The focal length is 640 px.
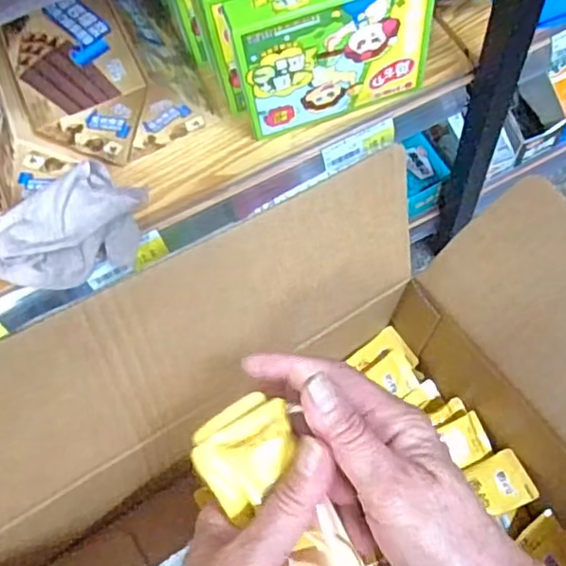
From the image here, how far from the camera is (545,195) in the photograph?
0.392 m

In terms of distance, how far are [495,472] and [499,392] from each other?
5.5cm

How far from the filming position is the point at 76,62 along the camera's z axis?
575 mm

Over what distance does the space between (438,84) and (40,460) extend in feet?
1.657

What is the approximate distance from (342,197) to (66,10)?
1.294 ft

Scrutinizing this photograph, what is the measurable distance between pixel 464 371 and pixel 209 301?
206 millimetres

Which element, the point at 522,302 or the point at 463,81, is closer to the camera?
the point at 522,302

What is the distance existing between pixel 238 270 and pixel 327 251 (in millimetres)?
65

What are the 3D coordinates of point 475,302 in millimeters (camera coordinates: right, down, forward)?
(127, 13, 417)

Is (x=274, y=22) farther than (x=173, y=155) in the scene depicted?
No

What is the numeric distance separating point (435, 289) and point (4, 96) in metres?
0.414

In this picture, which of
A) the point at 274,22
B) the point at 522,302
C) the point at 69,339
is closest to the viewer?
the point at 69,339

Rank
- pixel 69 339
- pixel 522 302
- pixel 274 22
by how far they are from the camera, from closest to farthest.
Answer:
pixel 69 339
pixel 522 302
pixel 274 22

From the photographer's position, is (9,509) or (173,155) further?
(173,155)

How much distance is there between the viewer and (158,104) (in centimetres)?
58.1

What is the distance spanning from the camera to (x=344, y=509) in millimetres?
286

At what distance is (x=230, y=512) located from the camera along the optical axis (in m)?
0.279

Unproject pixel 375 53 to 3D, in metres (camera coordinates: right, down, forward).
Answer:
(0.083, -0.204, 0.565)

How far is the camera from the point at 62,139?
0.563 m

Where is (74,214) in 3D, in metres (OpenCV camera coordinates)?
(-0.177, -0.058, 0.548)

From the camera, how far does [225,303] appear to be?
0.344 metres

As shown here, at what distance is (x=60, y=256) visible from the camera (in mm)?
555

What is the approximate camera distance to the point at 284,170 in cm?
62.4
